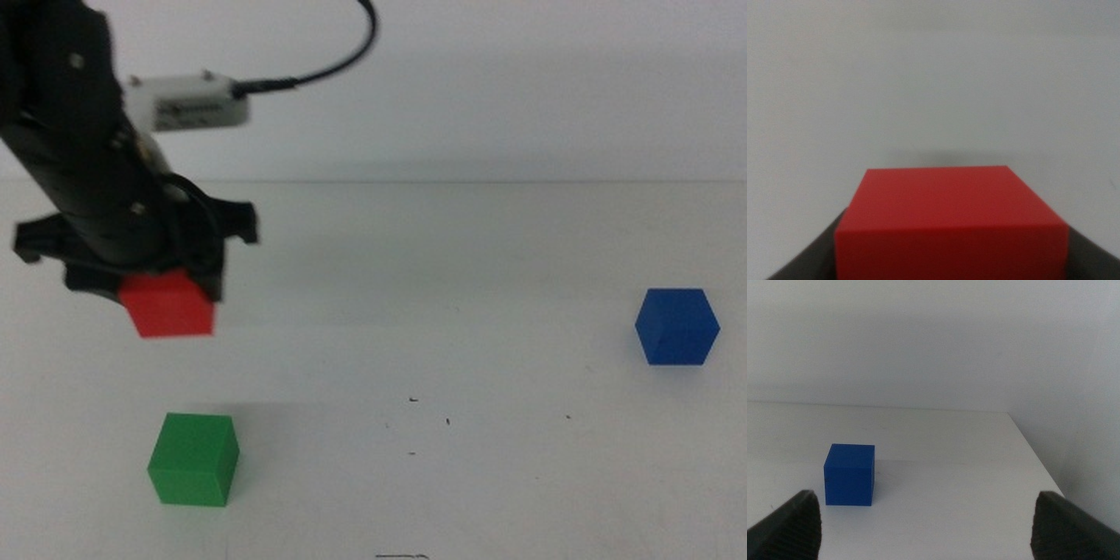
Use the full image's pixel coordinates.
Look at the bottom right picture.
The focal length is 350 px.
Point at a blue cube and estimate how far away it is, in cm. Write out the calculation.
Pixel: (849, 475)
Opposite edges: (848, 444), (848, 505)
Span in pixels = 505 - 444 = 61 px
Actual span ~ 6.9 cm
Distance from the camera = focal length * actual span / span in pixels = 350 * 6.9 / 61 = 39.6 cm
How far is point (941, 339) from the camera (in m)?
0.614
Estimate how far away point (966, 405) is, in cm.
66.5
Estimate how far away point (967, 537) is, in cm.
35.4
